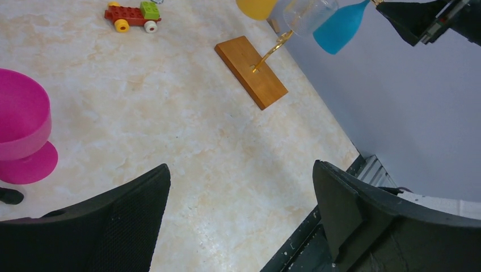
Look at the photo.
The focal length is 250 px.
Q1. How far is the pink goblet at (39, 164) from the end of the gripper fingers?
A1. Approximately 37.2cm.

